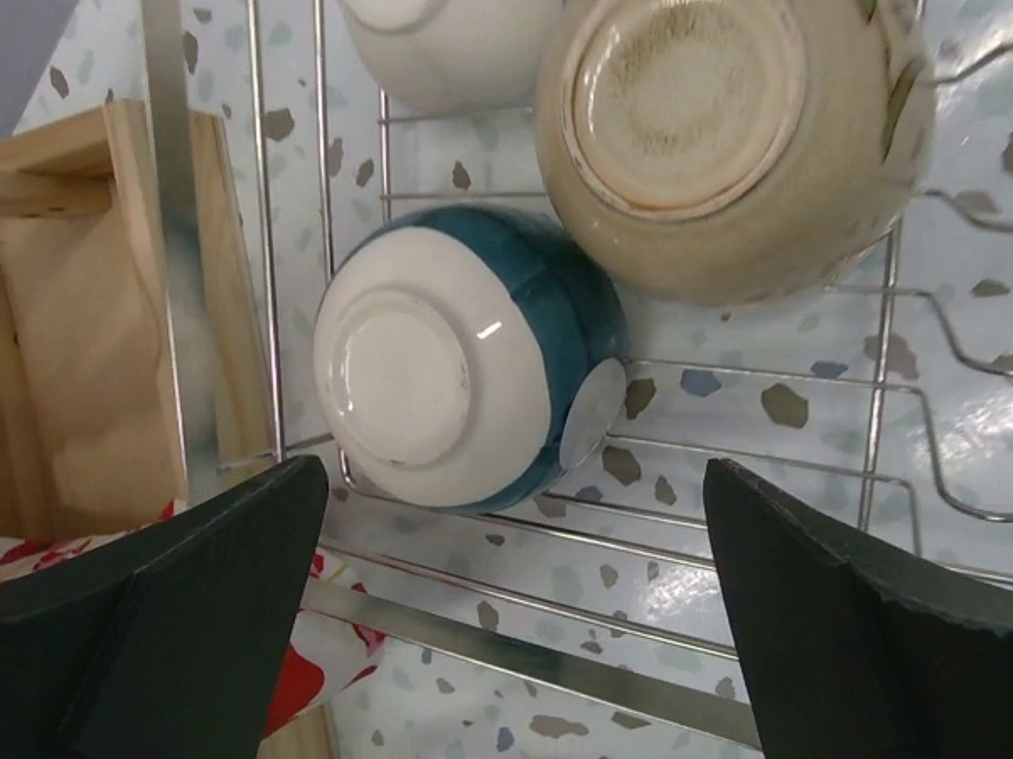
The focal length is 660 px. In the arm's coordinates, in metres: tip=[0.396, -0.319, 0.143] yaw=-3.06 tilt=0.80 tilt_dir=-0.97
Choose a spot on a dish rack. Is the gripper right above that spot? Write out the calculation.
Dish rack: pixel (653, 699)
Where the gripper would land: (671, 372)
Offset right in the picture ~ 0.027 m (measured in the arm's xy plane; from this camera angle, the point appears left of the landing spot)
Offset up in the picture ~ -0.066 m
Picture right, in the arm's axes = (cos(yaw), sin(yaw)) = (cos(-3.06), sin(-3.06)) = (-0.997, -0.082)
Picture up, in the arm's axes = (-sin(yaw), cos(yaw)) = (0.082, -0.997)
Move = offset right * picture right + offset up * picture up = 0.027 * (-0.997, -0.082) + (-0.066) * (0.082, -0.997) = (-0.032, 0.064) m
Target = tip + move = (0.396, -0.319) + (-0.032, 0.064) = (0.364, -0.255) m
Length of the move = sqrt((-0.032)**2 + 0.064**2) = 0.072 m
Lined up (within 0.02 m)? 0.072 >= 0.02, so no
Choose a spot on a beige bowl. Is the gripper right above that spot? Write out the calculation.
Beige bowl: pixel (735, 102)
Where the gripper would land: (671, 372)
Offset right in the picture ~ 0.038 m
Offset up in the picture ~ 0.082 m
Picture right, in the arm's axes = (cos(yaw), sin(yaw)) = (cos(-3.06), sin(-3.06)) = (-0.997, -0.082)
Picture up, in the arm's axes = (-sin(yaw), cos(yaw)) = (0.082, -0.997)
Move = offset right * picture right + offset up * picture up = 0.038 * (-0.997, -0.082) + 0.082 * (0.082, -0.997) = (-0.031, -0.085) m
Target = tip + move = (0.396, -0.319) + (-0.031, -0.085) = (0.365, -0.404) m
Length of the move = sqrt((-0.031)**2 + (-0.085)**2) = 0.090 m
Lined up (within 0.02 m)? 0.090 >= 0.02, so no
